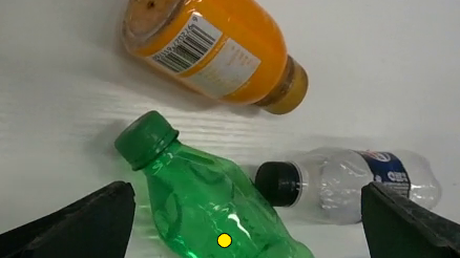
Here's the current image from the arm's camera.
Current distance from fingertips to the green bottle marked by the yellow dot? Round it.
0.09 m
